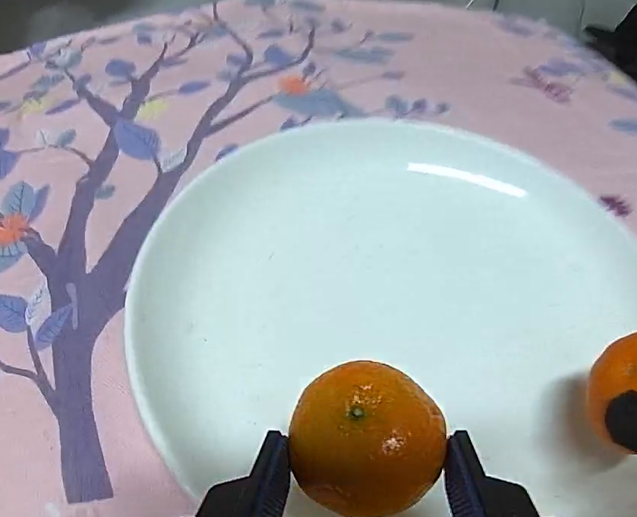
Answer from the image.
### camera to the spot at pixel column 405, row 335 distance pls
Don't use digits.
twenty centimetres

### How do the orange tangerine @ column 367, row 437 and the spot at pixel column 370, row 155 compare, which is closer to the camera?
the orange tangerine @ column 367, row 437

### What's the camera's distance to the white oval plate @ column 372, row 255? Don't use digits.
twenty-three centimetres

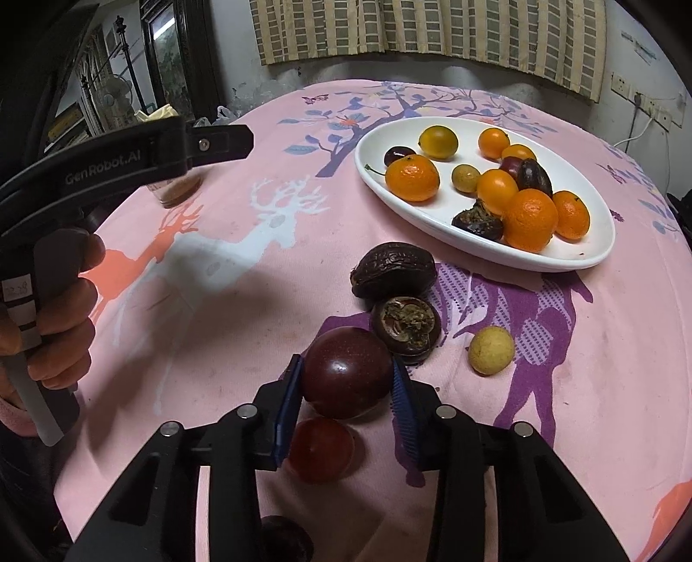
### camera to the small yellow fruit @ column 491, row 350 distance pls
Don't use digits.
eleven centimetres

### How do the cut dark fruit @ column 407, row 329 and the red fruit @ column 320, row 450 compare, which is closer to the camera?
the red fruit

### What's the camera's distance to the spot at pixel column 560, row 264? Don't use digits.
twelve centimetres

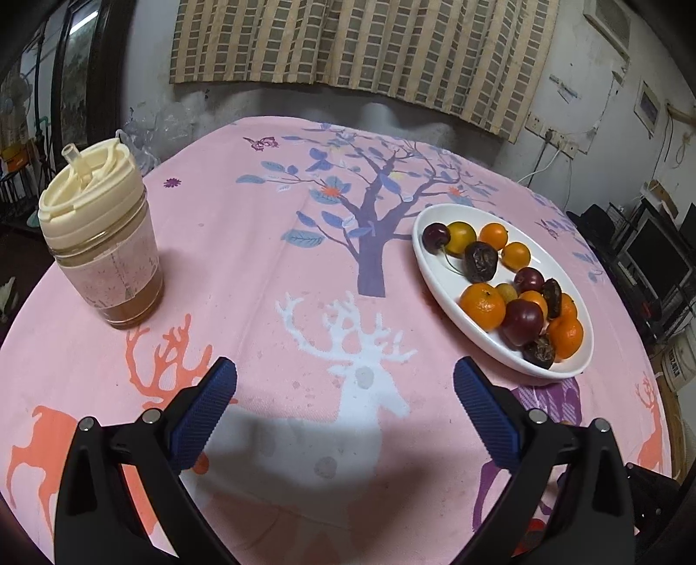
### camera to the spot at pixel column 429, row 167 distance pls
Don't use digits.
forty-eight centimetres

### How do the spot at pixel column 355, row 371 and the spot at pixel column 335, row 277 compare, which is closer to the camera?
the spot at pixel column 355, row 371

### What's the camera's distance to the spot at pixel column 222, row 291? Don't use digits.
twenty centimetres

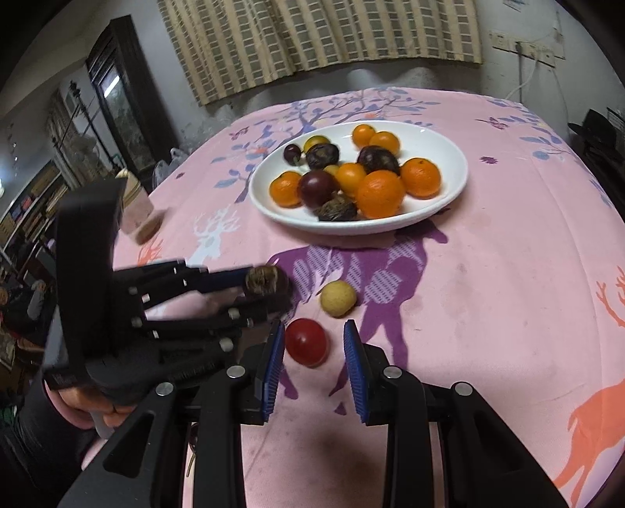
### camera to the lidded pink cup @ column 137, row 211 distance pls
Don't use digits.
thirty-one centimetres

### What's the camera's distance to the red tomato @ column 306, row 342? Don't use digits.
fourteen centimetres

